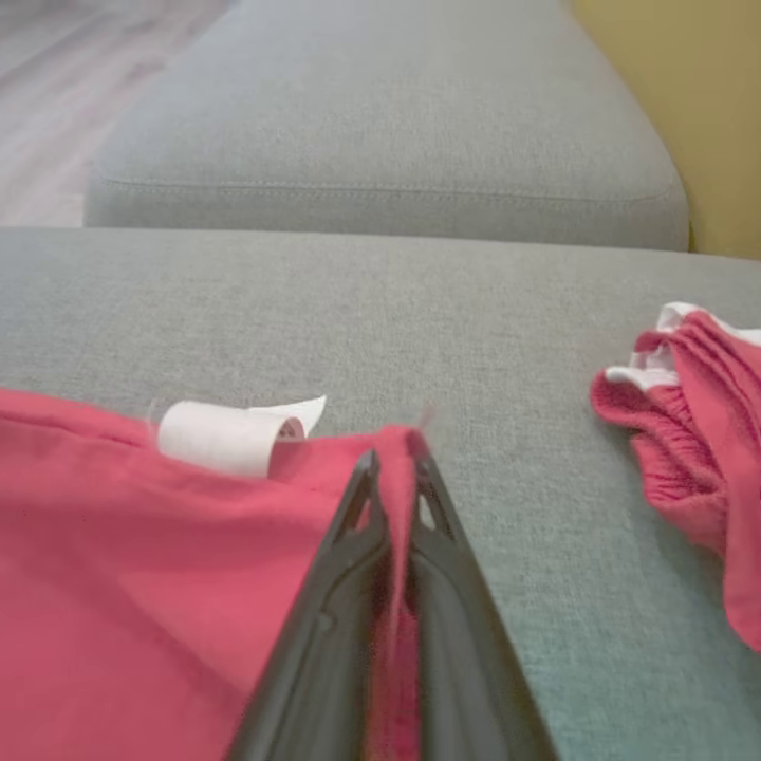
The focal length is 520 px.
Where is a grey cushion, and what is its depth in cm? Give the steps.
Position in the image: (385, 117)
Opposite edges: (136, 105), (650, 126)
Size in pixels = sqrt((650 - 136)**2 + (126 - 105)**2) = 514 px
Real size ~ 48.8 cm
Distance from the camera = focal length * real size / size in pixels = 520 * 48.8 / 514 = 49.4 cm
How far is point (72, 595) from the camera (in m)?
0.146
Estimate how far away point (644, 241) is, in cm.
43.7
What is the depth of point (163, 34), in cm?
183.5
